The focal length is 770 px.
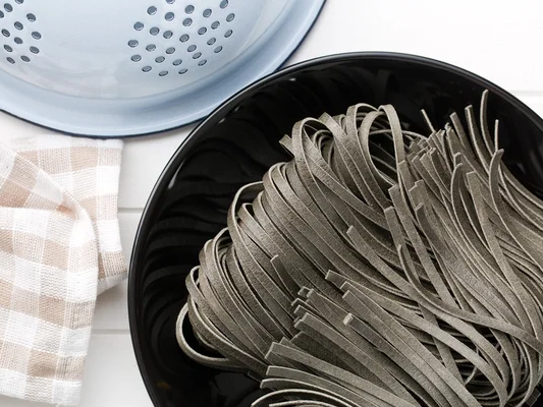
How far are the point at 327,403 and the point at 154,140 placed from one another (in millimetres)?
278

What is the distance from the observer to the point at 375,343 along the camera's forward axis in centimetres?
54

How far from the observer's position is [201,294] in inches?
22.5

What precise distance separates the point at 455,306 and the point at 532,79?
27 centimetres

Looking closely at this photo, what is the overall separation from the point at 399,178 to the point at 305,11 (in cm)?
20

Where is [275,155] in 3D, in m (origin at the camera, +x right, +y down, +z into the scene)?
(0.00, -0.04, 0.63)

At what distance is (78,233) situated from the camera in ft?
2.16

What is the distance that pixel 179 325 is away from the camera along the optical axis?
0.60 m

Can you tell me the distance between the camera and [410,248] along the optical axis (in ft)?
1.83

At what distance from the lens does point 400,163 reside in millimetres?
546

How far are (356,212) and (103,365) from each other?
0.28 metres

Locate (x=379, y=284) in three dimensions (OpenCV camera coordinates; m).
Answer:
(0.08, 0.06, 0.55)

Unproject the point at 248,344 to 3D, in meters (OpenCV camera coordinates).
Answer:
(-0.02, 0.10, 0.56)

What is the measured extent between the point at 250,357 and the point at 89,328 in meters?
0.16

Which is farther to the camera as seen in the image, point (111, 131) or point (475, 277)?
point (111, 131)

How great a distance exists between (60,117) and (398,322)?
13.3 inches

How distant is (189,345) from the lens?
0.60 metres

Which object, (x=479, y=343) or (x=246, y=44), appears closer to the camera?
(x=479, y=343)

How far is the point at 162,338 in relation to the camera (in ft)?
1.99

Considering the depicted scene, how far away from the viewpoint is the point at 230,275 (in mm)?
570

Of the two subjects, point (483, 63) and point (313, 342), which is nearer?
point (313, 342)
